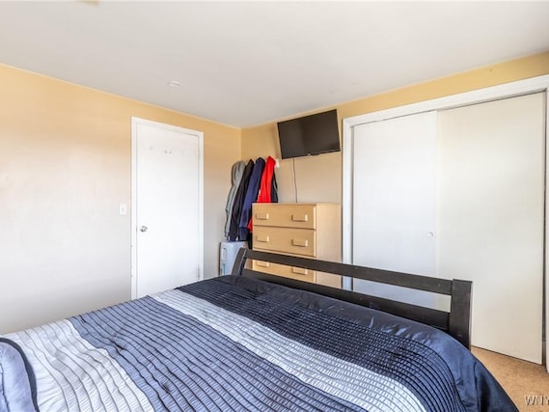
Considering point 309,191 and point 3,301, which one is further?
point 309,191

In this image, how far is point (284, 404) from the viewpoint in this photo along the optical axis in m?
0.77

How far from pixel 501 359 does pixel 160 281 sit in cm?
309

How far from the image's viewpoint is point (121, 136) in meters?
2.68

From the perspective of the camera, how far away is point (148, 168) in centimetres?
288

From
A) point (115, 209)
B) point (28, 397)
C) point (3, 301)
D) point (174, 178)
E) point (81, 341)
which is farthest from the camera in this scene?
point (174, 178)

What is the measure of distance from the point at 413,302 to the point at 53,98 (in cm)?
352

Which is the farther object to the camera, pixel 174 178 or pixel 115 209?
pixel 174 178

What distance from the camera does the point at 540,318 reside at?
198 cm

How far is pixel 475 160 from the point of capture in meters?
2.22

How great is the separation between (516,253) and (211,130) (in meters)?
3.24

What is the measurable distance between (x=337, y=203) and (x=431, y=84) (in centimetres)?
133

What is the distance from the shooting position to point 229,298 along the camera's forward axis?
1600 mm

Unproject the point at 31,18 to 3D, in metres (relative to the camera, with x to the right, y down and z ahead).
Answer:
(-1.37, -1.05, 1.54)

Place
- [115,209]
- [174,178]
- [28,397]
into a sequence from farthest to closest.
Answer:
[174,178]
[115,209]
[28,397]

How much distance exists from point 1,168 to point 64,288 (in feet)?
3.42

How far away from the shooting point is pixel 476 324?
226 cm

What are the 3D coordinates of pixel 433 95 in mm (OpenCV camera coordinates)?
(1342, -937, 2340)

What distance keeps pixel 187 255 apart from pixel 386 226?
7.26 ft

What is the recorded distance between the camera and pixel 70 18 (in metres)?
1.54

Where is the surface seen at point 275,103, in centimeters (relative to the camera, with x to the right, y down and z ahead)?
(1, -106, 287)

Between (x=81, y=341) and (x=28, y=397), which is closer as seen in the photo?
(x=28, y=397)

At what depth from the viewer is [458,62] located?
2050mm
